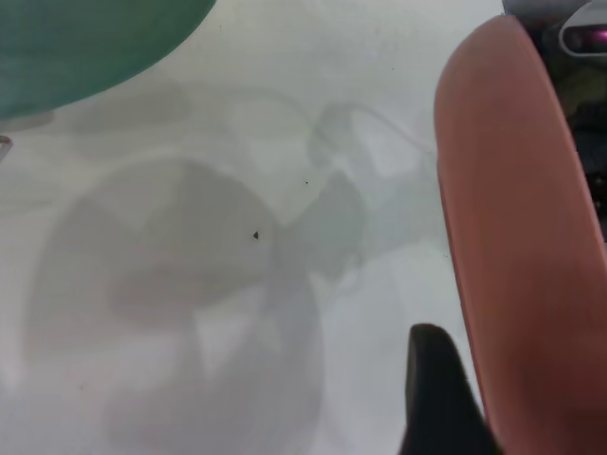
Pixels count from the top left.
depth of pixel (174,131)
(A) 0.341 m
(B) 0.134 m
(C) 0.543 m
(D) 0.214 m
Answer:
A
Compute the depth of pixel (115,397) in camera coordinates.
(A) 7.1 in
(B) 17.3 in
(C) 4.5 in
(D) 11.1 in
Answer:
D
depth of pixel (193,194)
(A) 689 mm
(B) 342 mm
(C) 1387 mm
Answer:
B
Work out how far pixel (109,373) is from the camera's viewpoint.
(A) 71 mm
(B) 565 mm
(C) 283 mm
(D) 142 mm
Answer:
C
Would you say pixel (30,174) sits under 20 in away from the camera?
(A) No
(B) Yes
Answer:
B
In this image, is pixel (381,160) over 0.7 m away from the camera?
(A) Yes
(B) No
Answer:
B
